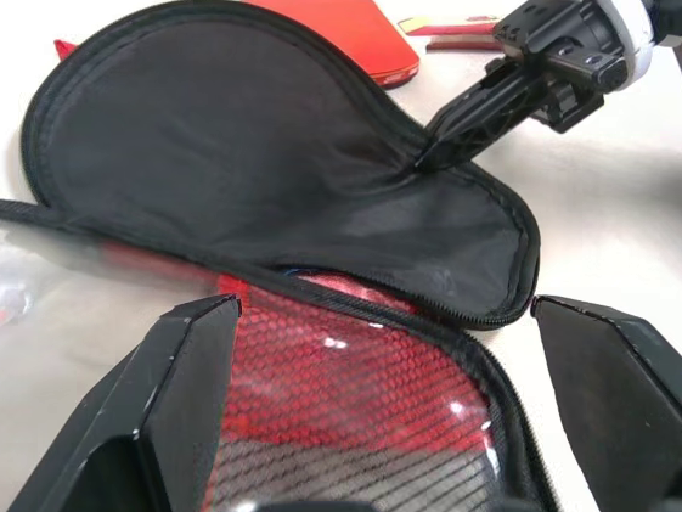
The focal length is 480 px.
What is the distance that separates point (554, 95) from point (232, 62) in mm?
173

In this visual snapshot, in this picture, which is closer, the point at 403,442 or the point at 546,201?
the point at 403,442

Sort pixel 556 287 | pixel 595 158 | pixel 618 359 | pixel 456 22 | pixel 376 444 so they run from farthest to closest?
pixel 456 22, pixel 595 158, pixel 556 287, pixel 376 444, pixel 618 359

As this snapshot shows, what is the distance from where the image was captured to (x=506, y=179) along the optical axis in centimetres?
28.8

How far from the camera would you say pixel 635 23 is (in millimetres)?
206

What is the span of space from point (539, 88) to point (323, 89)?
0.118 meters

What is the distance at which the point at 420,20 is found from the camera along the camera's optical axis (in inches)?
16.94

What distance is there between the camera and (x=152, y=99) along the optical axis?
0.253 meters

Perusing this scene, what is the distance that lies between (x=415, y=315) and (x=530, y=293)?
0.065m

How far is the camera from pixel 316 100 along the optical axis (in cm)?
27.9

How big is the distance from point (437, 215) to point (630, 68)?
10.8 centimetres

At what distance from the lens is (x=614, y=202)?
285 mm

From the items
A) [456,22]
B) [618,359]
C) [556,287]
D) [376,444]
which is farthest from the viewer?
[456,22]

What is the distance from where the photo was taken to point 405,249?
22.6 centimetres

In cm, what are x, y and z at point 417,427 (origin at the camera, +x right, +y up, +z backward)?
(2.7, -6.1, -16.8)

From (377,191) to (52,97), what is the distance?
168mm

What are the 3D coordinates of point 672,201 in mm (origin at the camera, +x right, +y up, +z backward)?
(206, 34, -292)

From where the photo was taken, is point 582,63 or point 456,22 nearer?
point 582,63

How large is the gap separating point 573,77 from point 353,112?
0.118 metres

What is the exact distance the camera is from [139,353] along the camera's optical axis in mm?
71

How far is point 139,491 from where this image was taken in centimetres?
6.1

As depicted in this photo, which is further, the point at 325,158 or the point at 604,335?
the point at 325,158

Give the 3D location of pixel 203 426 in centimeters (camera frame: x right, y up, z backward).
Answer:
(-2.2, -2.8, -7.7)
